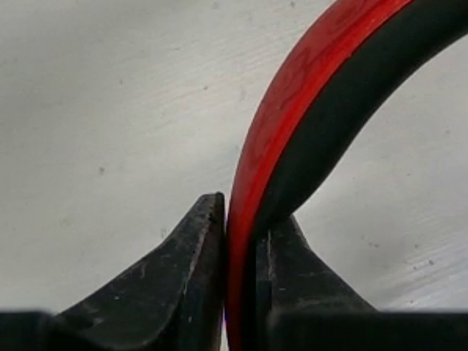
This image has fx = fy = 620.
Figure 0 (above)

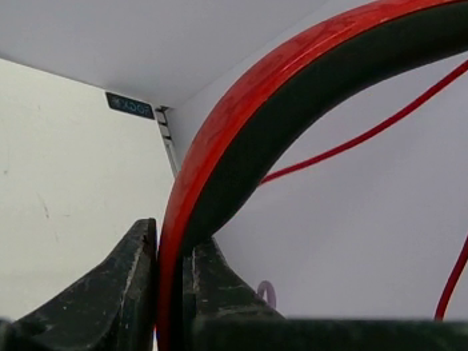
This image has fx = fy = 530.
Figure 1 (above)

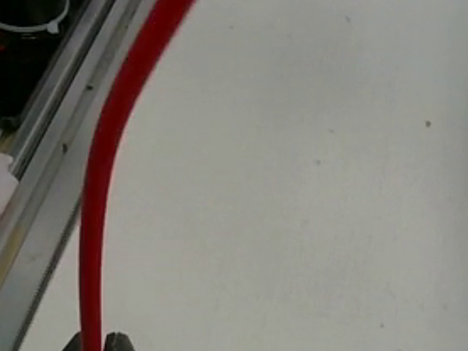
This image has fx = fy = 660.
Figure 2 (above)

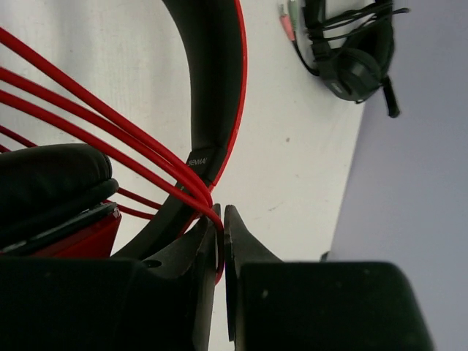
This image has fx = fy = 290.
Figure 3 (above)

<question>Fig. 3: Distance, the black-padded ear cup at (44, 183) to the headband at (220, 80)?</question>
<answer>2.9 in</answer>
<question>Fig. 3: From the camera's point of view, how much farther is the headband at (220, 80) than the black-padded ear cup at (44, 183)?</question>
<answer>1.4 in</answer>
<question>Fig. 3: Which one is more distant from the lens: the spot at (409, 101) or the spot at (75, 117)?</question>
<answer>the spot at (409, 101)</answer>
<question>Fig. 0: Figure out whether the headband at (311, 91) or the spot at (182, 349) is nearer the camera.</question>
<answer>the spot at (182, 349)</answer>
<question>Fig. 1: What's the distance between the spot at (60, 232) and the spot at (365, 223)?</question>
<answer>16.9 in</answer>
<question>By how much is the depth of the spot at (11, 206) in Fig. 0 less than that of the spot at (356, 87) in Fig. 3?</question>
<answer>3.0 in</answer>
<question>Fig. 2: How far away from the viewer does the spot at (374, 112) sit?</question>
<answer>20.5 in</answer>
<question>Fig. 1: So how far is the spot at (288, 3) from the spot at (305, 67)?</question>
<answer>29.6 in</answer>
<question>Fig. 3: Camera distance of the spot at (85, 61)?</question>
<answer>9.0 in</answer>
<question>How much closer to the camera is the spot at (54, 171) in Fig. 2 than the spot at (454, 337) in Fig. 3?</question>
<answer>3.4 in</answer>
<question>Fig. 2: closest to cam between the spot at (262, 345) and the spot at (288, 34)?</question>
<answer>the spot at (262, 345)</answer>
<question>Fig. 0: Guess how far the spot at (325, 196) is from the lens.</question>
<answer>12.9 in</answer>
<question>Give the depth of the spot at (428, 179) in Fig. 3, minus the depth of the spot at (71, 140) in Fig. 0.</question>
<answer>7.0 in</answer>
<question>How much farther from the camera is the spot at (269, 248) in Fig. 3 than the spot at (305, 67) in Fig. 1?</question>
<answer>14.9 in</answer>
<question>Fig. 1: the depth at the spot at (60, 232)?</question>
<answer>25.6 in</answer>
